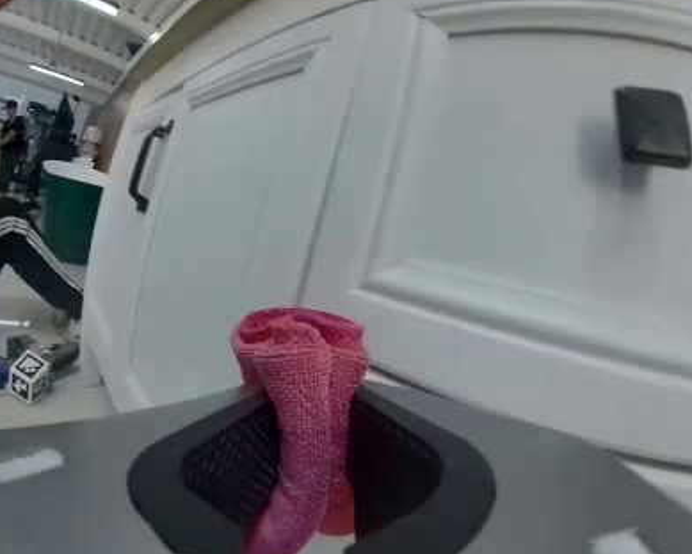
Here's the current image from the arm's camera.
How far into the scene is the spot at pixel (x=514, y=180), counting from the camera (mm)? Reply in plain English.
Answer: Roughly 99 millimeters from the viewpoint.
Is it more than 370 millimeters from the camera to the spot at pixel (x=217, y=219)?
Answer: nope
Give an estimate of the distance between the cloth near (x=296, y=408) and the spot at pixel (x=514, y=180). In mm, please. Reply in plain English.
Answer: I get 123 millimeters.
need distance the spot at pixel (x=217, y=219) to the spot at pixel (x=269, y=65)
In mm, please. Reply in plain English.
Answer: Around 142 millimeters, point to point.
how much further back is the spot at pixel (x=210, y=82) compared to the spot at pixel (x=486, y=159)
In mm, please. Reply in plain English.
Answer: It's 130 millimeters farther away.
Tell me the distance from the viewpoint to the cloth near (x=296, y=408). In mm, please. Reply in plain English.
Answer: Roughly 89 millimeters.
